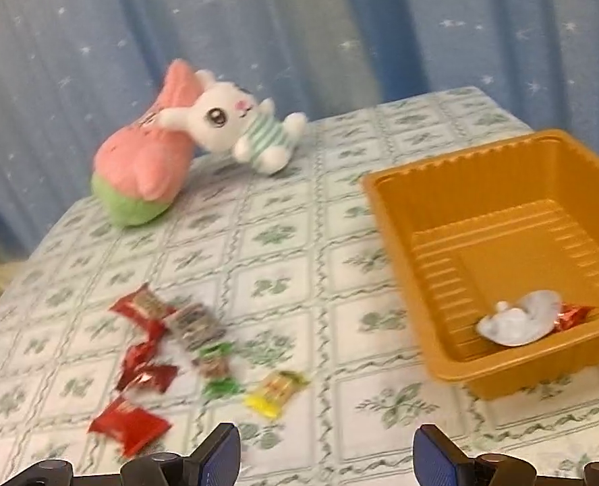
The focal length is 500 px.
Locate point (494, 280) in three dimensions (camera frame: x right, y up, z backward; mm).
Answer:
(159, -28, -392)

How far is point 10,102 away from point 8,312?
74.1cm

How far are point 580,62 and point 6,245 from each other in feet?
5.170

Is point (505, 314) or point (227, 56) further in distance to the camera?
point (227, 56)

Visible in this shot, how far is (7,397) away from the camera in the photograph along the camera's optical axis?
0.466 m

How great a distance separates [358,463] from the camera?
289mm

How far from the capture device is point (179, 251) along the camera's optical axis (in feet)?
1.952

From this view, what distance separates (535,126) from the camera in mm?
883

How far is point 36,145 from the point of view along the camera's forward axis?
117.1cm

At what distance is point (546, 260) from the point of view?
0.390 m

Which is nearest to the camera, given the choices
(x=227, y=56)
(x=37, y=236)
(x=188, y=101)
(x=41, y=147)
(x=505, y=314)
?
(x=505, y=314)

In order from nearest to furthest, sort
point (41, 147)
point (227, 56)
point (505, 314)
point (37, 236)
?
point (505, 314)
point (227, 56)
point (41, 147)
point (37, 236)

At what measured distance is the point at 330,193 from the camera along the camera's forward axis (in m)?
0.595

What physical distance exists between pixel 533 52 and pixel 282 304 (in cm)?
69.2

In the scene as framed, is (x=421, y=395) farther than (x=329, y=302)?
No

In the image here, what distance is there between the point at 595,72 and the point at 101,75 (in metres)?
0.976

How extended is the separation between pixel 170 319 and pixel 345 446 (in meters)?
0.222

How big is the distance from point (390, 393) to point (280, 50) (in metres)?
0.755

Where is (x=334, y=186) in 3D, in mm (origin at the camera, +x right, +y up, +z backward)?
(42, 68, -606)

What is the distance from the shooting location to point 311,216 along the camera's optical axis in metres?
0.557

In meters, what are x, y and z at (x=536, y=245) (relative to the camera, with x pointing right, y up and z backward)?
(0.207, 0.002, -0.412)

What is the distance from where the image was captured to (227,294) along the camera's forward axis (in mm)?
492

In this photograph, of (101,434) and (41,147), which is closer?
(101,434)
